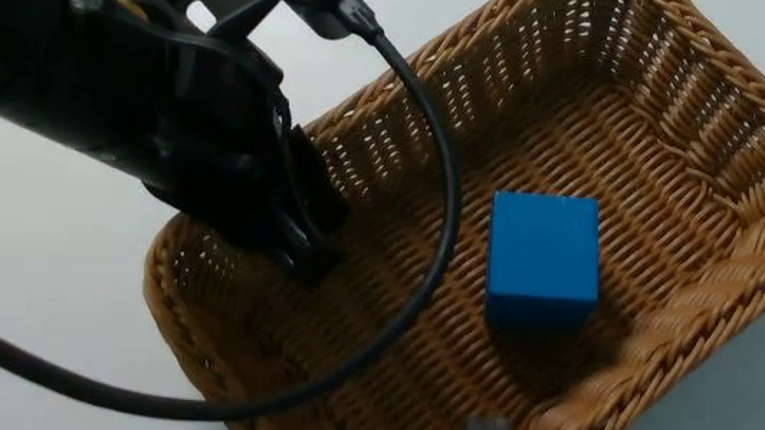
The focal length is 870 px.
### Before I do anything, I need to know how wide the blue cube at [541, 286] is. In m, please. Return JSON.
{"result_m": 0.049}

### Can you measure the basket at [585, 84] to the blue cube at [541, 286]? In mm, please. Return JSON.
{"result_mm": 153}

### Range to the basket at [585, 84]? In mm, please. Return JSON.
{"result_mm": 495}

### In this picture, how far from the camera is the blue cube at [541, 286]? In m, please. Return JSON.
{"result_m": 0.394}

